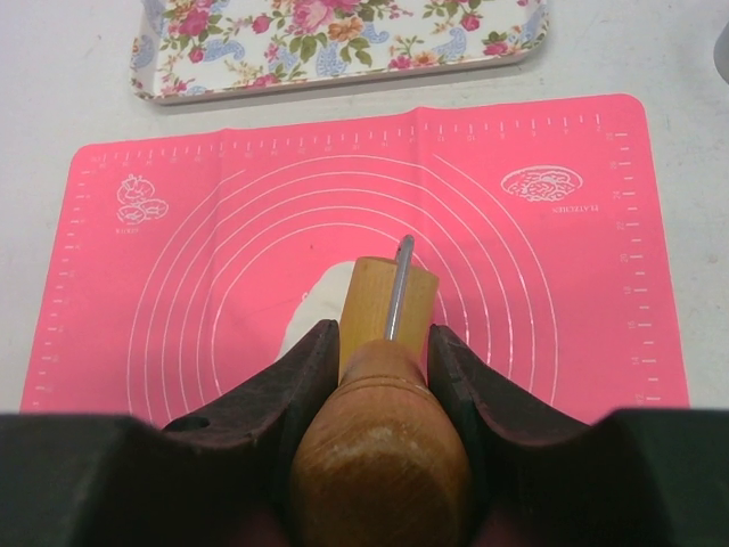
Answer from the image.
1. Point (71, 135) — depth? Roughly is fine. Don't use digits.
thirty-nine centimetres
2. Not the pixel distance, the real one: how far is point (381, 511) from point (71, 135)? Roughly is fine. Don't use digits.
forty-one centimetres
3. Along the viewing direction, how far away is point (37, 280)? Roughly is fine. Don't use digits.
thirty-six centimetres
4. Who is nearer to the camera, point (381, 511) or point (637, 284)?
point (381, 511)
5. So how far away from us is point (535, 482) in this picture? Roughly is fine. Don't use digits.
five centimetres
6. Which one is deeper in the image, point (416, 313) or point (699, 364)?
point (699, 364)
